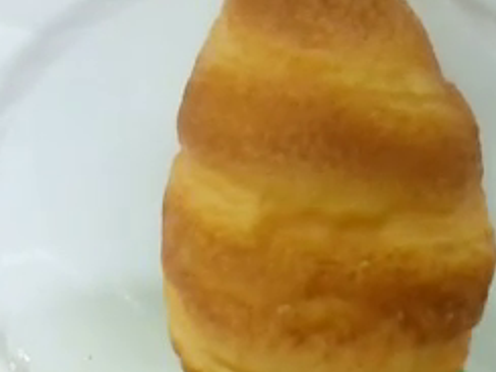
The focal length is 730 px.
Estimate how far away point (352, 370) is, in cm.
10.0
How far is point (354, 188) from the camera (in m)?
0.099
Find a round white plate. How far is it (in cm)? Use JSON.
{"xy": [29, 1], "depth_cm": 12.6}
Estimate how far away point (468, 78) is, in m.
0.130
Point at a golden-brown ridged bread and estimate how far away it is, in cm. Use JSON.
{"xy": [330, 242], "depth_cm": 9.9}
